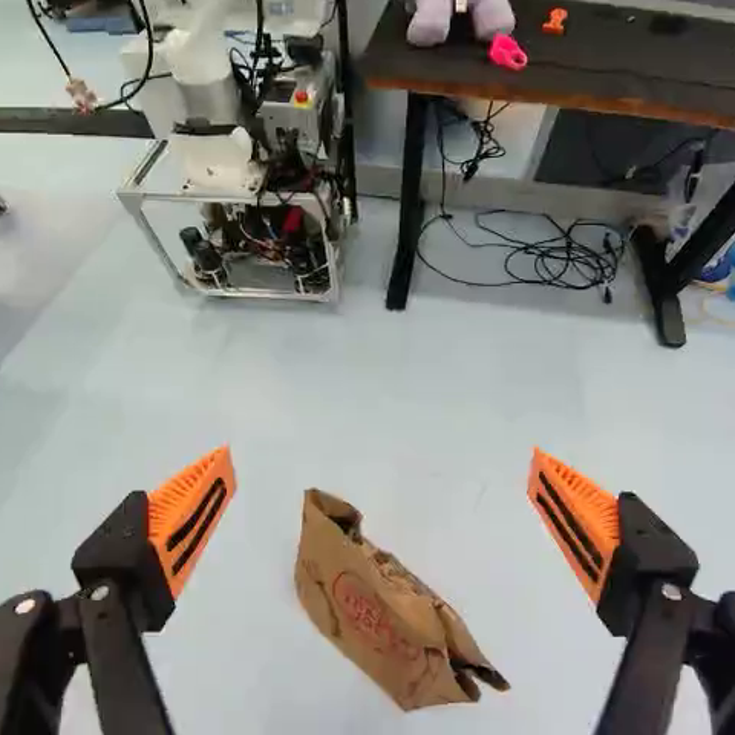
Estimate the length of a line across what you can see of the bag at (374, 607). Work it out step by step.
True size: about 32.3 cm
Edges: (301, 532), (465, 701)
Size in pixels = sqrt((465 - 301)^2 + (701 - 532)^2) = 235 px
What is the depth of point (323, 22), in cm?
79.7
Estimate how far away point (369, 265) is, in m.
1.260
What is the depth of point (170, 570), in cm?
12.3
